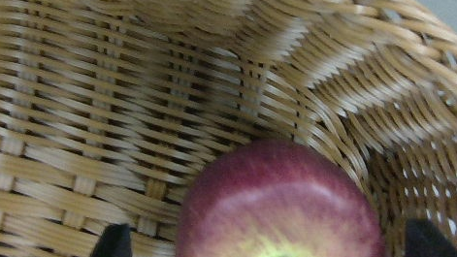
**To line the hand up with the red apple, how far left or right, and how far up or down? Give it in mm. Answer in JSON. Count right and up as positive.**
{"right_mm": 5, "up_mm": 2}

